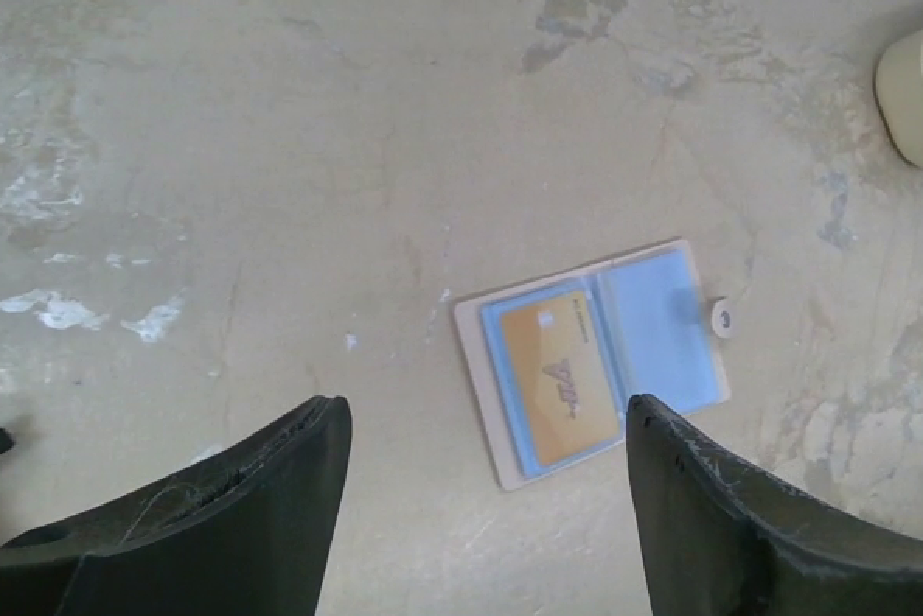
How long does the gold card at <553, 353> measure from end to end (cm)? About 8.6 cm
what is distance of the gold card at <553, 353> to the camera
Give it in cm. About 37.2 cm
